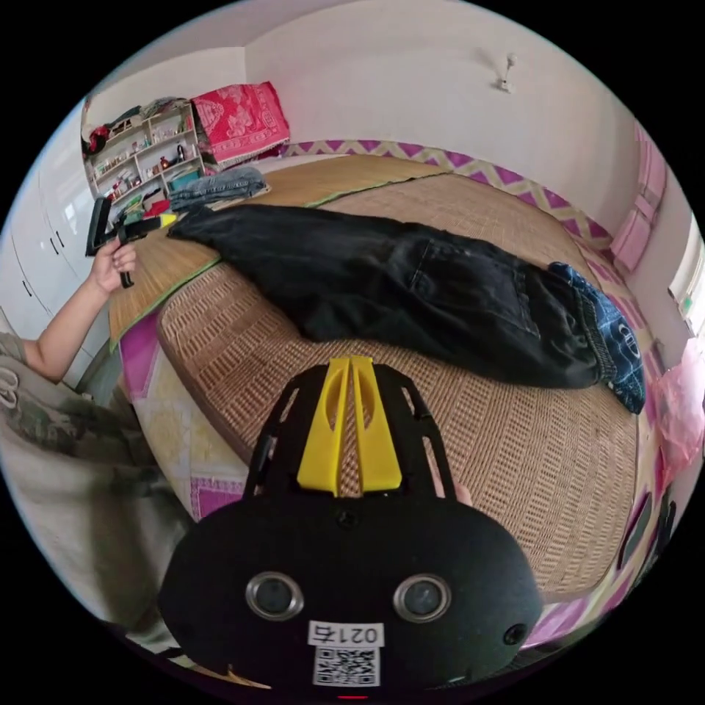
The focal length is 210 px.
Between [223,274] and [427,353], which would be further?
[223,274]

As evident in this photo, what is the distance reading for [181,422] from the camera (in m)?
0.264

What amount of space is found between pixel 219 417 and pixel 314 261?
1.155 feet

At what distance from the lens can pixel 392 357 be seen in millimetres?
319

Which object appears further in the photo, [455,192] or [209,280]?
[455,192]

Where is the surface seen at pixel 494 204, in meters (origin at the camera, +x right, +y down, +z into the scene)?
(0.856, -0.970, 0.884)

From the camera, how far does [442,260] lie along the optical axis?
39.0cm

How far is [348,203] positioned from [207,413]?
816 mm

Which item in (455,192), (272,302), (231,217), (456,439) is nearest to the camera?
(456,439)

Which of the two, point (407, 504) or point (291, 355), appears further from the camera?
point (291, 355)

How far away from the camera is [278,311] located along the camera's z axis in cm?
37.2

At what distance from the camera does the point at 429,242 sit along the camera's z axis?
434 millimetres

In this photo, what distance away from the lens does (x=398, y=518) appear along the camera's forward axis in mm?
45

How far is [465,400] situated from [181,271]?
0.768m

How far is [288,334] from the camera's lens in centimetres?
34.2

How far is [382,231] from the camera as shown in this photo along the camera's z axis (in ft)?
1.598

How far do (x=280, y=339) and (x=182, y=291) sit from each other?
1.157 feet

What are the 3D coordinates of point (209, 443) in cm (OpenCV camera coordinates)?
(-21.7, 11.9, 25.2)

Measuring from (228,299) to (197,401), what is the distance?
0.752ft

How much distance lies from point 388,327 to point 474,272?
23.0cm

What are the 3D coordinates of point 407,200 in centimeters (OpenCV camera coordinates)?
(22.4, -69.9, 72.1)

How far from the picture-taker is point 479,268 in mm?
366

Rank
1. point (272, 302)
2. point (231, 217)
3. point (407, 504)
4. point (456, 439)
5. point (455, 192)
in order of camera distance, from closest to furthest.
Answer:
point (407, 504)
point (456, 439)
point (272, 302)
point (231, 217)
point (455, 192)
